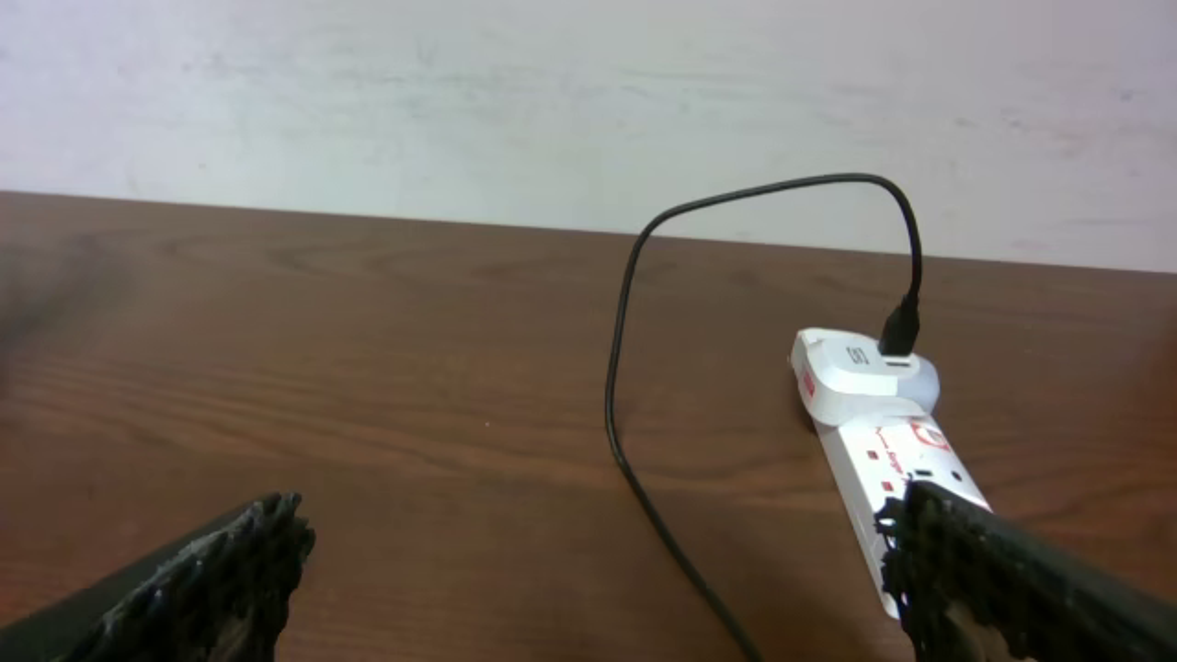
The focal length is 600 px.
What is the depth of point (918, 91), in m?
0.529
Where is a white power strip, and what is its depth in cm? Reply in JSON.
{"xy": [868, 392], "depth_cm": 31.9}
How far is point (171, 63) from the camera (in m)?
0.568
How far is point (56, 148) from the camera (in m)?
0.622
